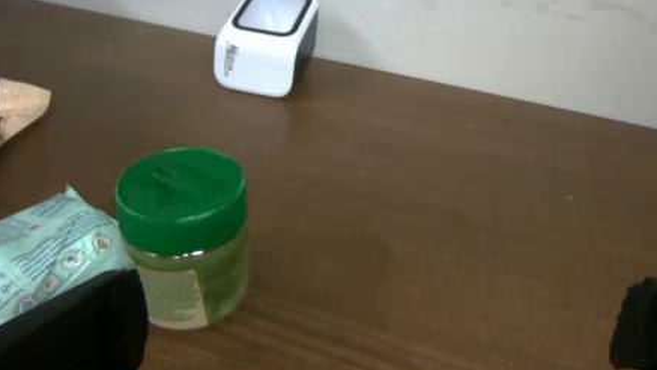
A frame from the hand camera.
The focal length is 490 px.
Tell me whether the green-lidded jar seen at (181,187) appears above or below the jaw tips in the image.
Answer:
above
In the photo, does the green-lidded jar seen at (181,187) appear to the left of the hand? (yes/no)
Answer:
yes
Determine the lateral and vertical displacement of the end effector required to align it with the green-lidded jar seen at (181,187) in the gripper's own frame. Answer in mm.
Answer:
104 mm left; 67 mm down
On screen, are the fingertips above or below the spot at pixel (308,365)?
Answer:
above
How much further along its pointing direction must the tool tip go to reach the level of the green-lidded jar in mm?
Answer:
148 mm
